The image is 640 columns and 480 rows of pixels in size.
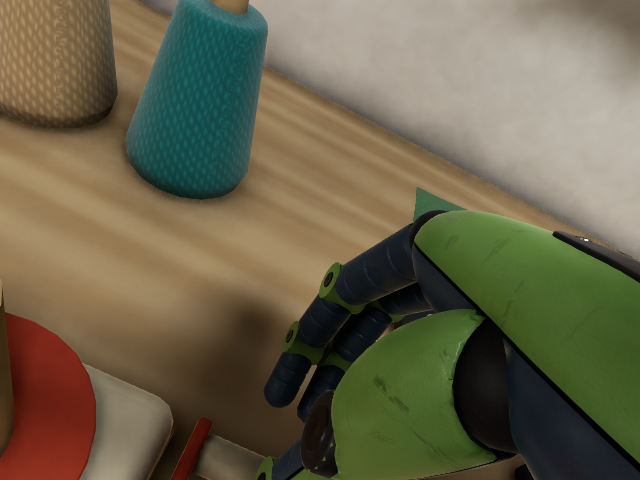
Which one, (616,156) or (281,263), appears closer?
(281,263)

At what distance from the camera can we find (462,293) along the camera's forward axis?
9.0cm

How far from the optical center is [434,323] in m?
0.086

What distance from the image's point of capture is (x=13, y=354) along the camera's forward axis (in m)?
0.176

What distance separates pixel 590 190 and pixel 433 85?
0.807ft

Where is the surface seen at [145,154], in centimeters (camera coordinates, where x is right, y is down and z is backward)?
(-13.0, -6.4, -34.3)

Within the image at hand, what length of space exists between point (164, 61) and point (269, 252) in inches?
6.10

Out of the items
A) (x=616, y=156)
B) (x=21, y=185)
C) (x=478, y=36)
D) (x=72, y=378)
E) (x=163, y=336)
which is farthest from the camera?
(x=616, y=156)

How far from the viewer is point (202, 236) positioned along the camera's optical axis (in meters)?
0.346

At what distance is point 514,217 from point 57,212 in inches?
19.39

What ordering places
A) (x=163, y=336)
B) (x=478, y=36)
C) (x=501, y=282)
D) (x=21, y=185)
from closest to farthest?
(x=501, y=282), (x=163, y=336), (x=21, y=185), (x=478, y=36)

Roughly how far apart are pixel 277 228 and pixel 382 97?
0.281 metres

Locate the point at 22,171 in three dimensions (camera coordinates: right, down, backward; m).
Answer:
(-0.208, -0.048, -0.321)

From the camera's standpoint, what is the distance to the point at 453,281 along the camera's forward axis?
3.74 inches

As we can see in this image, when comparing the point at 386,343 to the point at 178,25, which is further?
the point at 178,25

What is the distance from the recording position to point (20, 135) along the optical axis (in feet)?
1.123

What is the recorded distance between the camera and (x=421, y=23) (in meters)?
0.516

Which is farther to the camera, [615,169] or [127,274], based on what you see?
[615,169]

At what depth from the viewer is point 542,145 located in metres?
0.568

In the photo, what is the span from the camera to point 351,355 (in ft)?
0.640

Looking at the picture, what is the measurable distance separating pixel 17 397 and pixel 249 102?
23.9 cm

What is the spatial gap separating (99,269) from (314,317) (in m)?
0.178

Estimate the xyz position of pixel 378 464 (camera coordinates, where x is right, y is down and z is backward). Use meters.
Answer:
(0.012, 0.047, -0.096)
